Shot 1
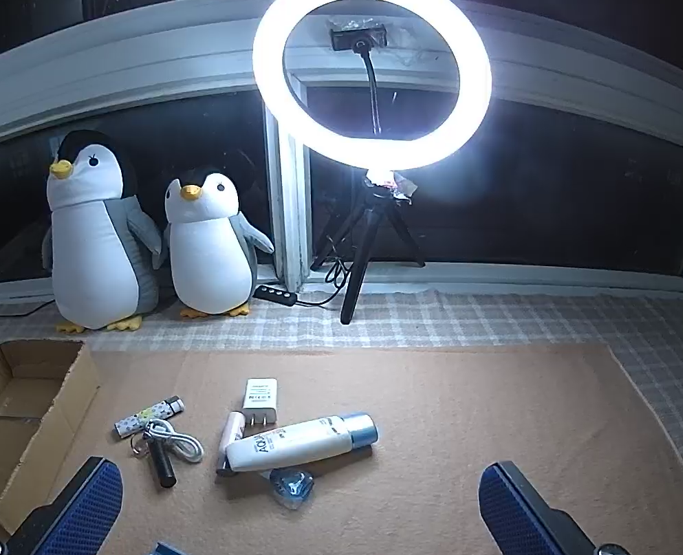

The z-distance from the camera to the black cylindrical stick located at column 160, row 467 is 35 cm.
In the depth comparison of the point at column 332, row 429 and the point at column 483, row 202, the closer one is the point at column 332, row 429.
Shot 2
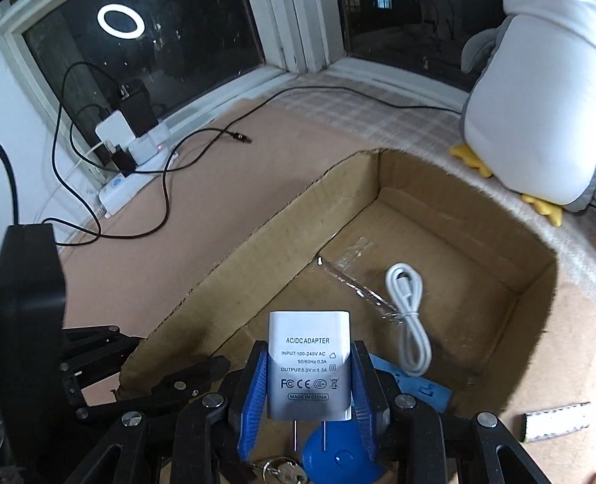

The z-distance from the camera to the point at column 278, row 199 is 28 cm.
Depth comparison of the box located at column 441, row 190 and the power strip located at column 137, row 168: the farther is the power strip.
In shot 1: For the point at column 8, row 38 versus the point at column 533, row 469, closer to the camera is the point at column 533, row 469.
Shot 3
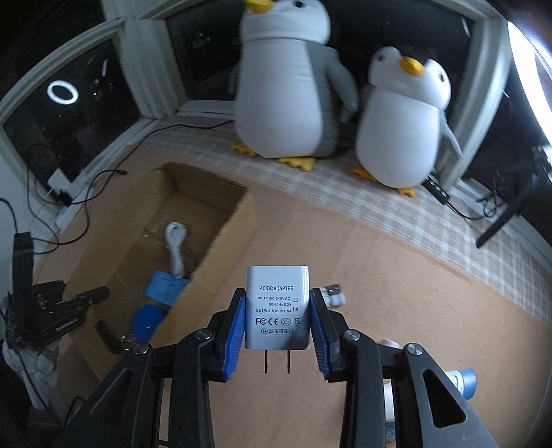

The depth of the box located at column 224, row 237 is 19 cm.
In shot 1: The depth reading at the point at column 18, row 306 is 64 cm.
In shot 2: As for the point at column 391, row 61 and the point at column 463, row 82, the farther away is the point at column 391, row 61.
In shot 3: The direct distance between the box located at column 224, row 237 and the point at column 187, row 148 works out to 31 cm.
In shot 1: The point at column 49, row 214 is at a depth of 63 cm.
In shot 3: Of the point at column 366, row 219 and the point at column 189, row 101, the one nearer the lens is the point at column 366, row 219.
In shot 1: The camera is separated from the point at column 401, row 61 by 51 cm.
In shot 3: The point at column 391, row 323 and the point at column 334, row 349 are 17 cm apart.
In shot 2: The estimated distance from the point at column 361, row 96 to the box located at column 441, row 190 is 28 cm.
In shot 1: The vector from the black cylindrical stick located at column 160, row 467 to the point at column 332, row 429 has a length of 17 cm.
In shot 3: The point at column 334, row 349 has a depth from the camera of 7 cm.
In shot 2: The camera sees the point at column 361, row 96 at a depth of 38 cm.
